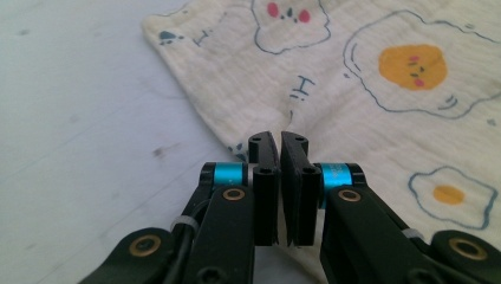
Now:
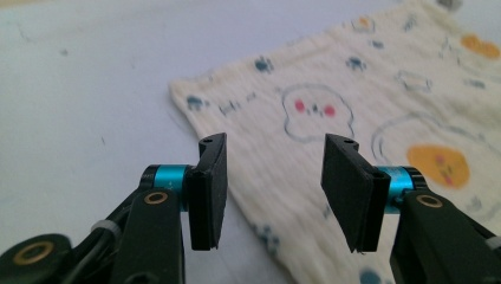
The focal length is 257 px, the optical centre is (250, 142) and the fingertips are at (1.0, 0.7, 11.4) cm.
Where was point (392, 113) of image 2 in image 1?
[371, 13]
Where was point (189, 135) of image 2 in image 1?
[163, 73]
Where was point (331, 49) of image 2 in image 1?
out of view
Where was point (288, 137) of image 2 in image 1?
[259, 50]
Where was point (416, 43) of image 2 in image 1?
out of view
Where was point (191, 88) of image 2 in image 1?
[165, 25]
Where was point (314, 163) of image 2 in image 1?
[291, 77]
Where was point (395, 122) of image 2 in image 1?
[372, 23]
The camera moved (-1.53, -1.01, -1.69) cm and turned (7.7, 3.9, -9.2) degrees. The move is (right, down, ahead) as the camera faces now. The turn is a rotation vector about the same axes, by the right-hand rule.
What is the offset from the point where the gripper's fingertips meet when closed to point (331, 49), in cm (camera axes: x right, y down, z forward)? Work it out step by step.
Match in image 1: out of view, so can't triangulate
Estimated depth ≈ 23.5 cm
Right of the camera = (x - centre x) · depth / focal length = (331 - 250) · 23.5 / 257 = 7.4 cm
Down from the camera = (y - centre y) · depth / focal length = (49 - 142) · 23.5 / 257 = -8.5 cm
Offset = (right, down, depth) - fingertips = (7.4, -8.5, 23.5) - (1.0, 0.7, 11.4) = (6.4, -9.2, 12.1) cm
Would closing now pinch that exact spot? no
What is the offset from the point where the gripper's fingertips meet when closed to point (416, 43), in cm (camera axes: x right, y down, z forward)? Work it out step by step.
Match in image 1: out of view, so can't triangulate
Estimated depth ≈ 25.5 cm
Right of the camera ≈ 16.6 cm
Down from the camera ≈ -9.9 cm
Offset = (right, down, depth) - fingertips = (16.6, -9.9, 25.5) - (1.0, 0.7, 11.4) = (15.6, -10.6, 14.1) cm
Would closing now pinch that exact spot? no
